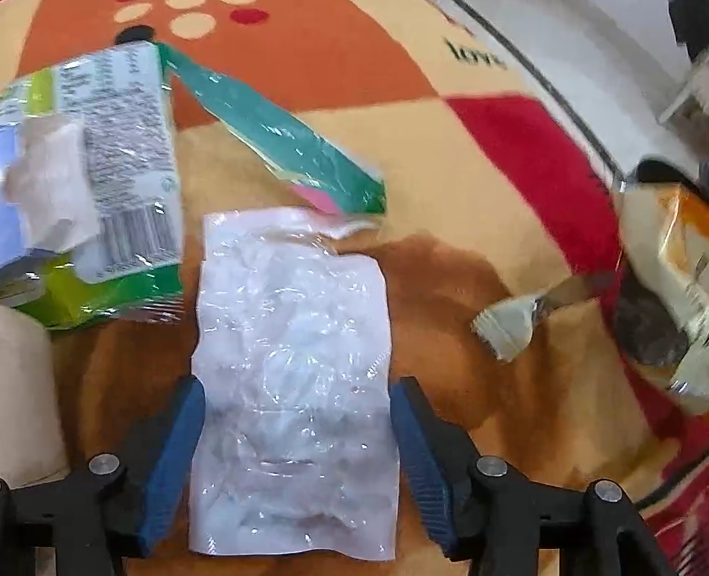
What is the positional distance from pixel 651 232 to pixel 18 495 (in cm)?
21.0

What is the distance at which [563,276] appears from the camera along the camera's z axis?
0.604ft

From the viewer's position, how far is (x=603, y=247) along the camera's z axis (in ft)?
0.663

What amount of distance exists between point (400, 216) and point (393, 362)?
0.066 m

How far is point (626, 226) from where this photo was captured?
0.149 meters

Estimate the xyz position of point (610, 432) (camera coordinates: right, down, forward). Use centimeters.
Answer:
(11.5, 6.2, 15.2)

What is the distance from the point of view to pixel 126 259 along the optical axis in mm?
120

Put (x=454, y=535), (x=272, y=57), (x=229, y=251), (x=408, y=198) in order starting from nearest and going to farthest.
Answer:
(x=454, y=535) → (x=229, y=251) → (x=408, y=198) → (x=272, y=57)

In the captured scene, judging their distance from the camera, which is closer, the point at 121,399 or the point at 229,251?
the point at 121,399

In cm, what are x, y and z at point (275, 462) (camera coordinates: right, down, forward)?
(-2.3, 5.3, 11.8)

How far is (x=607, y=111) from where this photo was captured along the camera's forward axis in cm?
137.7

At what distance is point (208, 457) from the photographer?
115 millimetres

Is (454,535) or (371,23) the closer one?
(454,535)

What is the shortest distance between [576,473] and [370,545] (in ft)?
0.293

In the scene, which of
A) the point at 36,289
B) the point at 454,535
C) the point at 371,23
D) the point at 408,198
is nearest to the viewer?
the point at 454,535

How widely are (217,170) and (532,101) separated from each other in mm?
223

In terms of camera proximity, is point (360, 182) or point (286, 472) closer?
point (286, 472)

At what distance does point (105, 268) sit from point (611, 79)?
2.284m

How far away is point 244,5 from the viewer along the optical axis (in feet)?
0.820

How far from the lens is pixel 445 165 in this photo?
20.0cm

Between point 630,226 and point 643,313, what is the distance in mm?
37

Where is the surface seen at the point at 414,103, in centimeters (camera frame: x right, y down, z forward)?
(3.7, -10.4, 22.1)

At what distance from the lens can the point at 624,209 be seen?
156 mm
